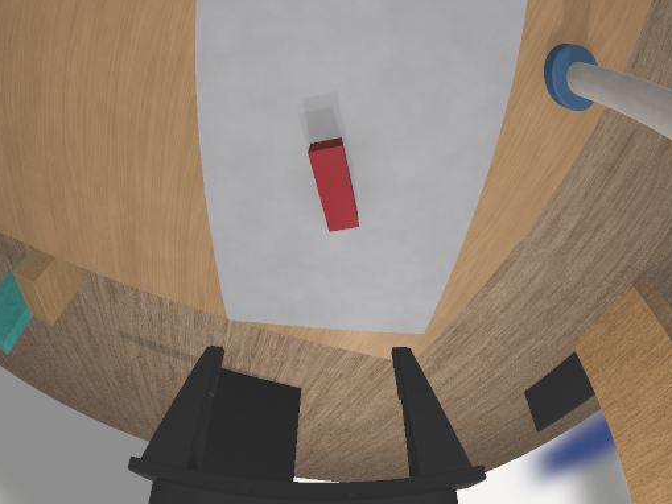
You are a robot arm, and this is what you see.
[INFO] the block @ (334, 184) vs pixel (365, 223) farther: Pixel (365, 223)
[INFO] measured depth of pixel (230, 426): 56.7 inches
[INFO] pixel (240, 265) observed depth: 18.1 inches
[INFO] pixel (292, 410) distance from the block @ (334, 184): 67.3 inches
